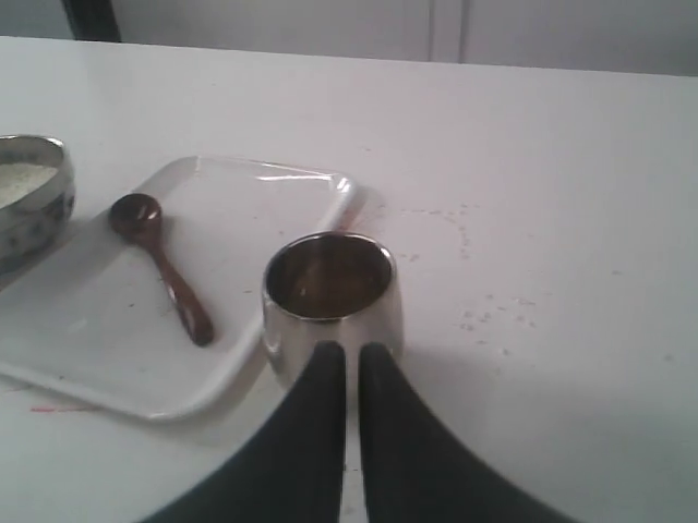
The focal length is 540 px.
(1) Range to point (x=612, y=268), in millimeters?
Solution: 378 mm
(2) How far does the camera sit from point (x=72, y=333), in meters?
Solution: 0.355 m
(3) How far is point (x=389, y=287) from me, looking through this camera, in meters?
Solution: 0.273 m
